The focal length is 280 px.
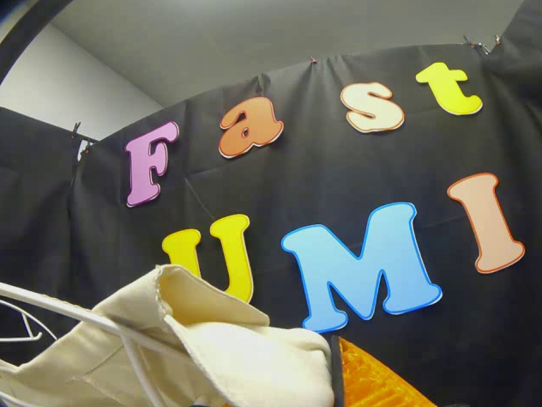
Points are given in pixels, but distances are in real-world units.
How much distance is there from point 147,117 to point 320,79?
697 mm

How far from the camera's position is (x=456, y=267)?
54.2 centimetres

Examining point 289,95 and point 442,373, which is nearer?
point 442,373

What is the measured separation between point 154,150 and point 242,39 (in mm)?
1534

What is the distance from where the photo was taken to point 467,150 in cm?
61.8

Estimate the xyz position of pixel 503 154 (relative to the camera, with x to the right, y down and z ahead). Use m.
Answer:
(0.671, -0.186, 0.581)

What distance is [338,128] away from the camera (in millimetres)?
745

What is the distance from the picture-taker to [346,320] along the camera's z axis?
582mm

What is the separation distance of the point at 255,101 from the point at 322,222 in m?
0.517

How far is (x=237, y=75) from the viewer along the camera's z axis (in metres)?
2.237

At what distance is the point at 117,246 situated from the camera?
84.8cm

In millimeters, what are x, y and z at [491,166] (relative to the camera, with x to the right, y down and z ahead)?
(613, -136, 584)

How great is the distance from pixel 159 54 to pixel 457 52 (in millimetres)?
2162

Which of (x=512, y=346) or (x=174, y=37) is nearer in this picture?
(x=512, y=346)

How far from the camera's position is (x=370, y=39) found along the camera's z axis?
5.863 ft

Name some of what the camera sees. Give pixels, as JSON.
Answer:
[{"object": "white hanger", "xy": [36, 300]}, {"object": "cream garment", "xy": [223, 361]}]

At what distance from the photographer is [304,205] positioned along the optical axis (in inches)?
27.67

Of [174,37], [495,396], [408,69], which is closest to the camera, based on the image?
[495,396]
